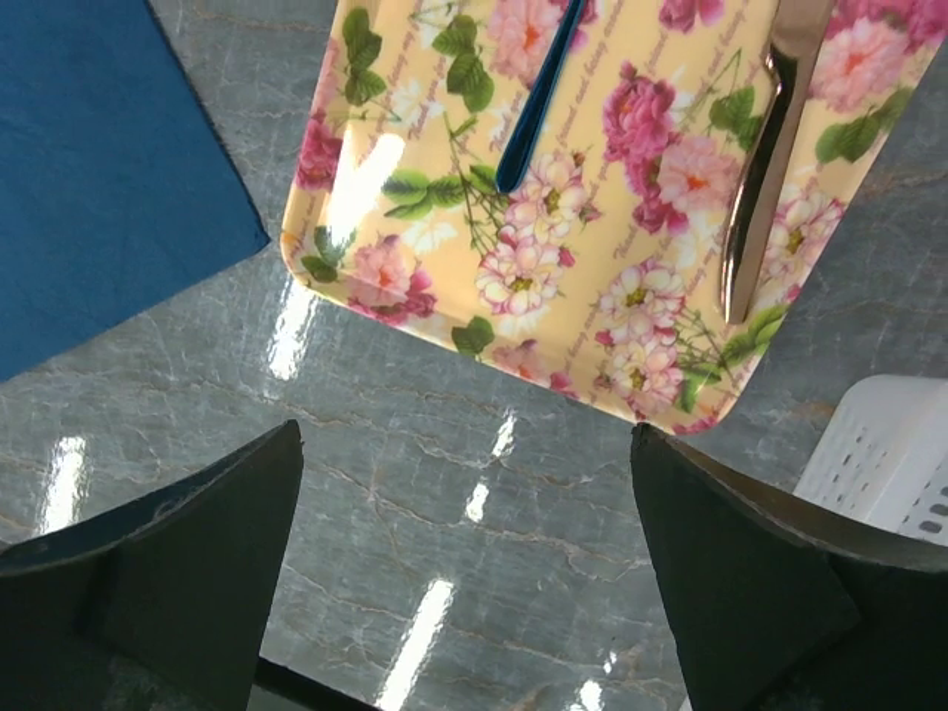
If the arm must grab whichever item is horizontally nearer the right edge of the image, which does it take, the blue utensil at pixel 519,151 or the knife at pixel 797,30? Return JSON.
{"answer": "the knife"}
Suppose something hits the knife at pixel 797,30 on the side opposite the blue utensil at pixel 519,151. Does the knife at pixel 797,30 move right or left in the image? Return JSON.
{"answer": "left"}
Which side of the photo, bottom or top, should a crop start from so that the knife at pixel 797,30 disappears before the blue utensil at pixel 519,151? Return JSON.
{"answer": "top"}
